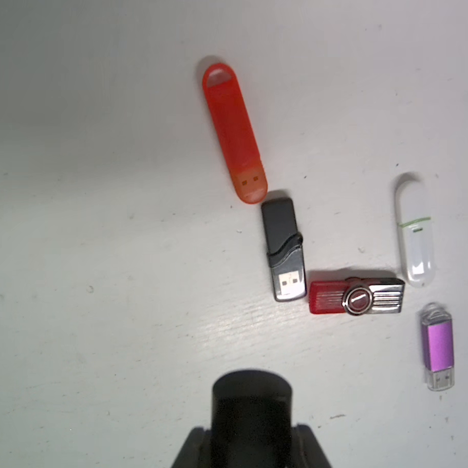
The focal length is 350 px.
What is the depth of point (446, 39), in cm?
17.0
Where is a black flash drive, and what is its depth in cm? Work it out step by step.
Location: (283, 240)
Endpoints: (278, 198), (291, 299)
Apparent size = √((291 - 278)² + (299 - 198)²) = 102 px
Real size ≈ 5.4 cm
Depth = focal length · real size / apparent size = 350 · 5.4 / 102 = 18.5 cm
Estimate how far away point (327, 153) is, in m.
0.181
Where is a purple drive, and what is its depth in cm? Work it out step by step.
Location: (434, 319)
Endpoints: (435, 303), (441, 390)
Apparent size = √((441 - 435)² + (390 - 303)²) = 87 px
Real size ≈ 5.5 cm
Depth = focal length · real size / apparent size = 350 · 5.5 / 87 = 22.1 cm
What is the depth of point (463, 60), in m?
0.173
